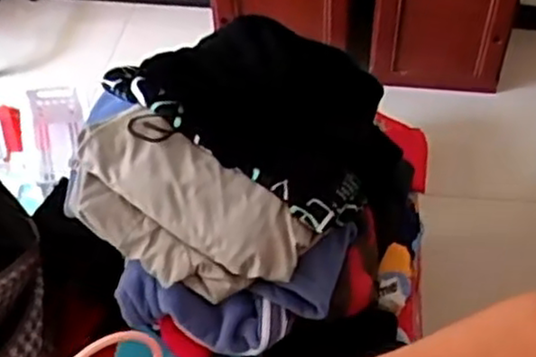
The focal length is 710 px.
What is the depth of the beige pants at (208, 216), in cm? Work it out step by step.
Endpoints: (80, 135), (291, 277)
Physical span ≈ 33.4 cm
Apparent span = √((291 − 80)² + (277 − 135)²) = 254 px
Depth = focal length × physical span / apparent span = 710 × 33.4 / 254 = 93.4 cm
